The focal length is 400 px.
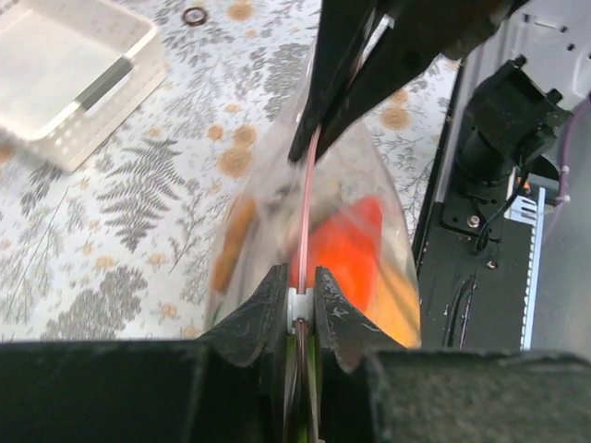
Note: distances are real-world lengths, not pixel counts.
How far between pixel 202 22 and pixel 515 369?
684mm

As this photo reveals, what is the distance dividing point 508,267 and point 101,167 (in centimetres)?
50.4

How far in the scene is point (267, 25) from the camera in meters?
0.613

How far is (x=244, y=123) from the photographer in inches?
20.99

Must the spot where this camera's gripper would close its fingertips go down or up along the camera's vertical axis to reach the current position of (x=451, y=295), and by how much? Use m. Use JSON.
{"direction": "down", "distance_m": 0.061}

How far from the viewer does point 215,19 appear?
61.8cm

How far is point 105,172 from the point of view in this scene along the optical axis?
50.1 cm

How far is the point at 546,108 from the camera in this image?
1.152 feet

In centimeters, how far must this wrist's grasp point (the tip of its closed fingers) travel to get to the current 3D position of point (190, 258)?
32.7

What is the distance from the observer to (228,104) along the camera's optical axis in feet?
1.793

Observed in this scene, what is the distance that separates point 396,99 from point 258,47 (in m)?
0.220

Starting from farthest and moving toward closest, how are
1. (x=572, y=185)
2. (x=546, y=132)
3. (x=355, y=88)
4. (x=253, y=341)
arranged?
(x=572, y=185) → (x=546, y=132) → (x=355, y=88) → (x=253, y=341)

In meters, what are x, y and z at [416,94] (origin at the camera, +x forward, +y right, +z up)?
(0.553, 0.169, 0.178)

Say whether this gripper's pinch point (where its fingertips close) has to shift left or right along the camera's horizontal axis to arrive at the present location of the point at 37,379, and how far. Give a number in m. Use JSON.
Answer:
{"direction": "left", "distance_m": 0.023}

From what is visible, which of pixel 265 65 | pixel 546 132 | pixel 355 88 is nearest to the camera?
pixel 355 88

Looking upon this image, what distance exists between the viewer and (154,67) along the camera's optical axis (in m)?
0.530

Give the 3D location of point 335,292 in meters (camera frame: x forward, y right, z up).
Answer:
(0.115, 0.012, -0.021)

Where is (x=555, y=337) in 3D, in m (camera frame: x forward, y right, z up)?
(0.409, 0.277, -0.123)

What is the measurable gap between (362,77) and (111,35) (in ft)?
1.811

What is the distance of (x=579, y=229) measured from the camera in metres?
0.463

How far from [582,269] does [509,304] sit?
0.104 metres

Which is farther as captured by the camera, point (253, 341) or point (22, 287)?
point (22, 287)

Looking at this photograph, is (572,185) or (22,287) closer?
(22,287)

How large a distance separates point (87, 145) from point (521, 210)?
1.767ft

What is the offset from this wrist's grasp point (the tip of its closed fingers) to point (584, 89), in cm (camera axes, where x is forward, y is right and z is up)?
(18.9, 25.1, 13.6)

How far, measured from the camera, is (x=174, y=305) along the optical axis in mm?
429

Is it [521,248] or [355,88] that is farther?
[521,248]
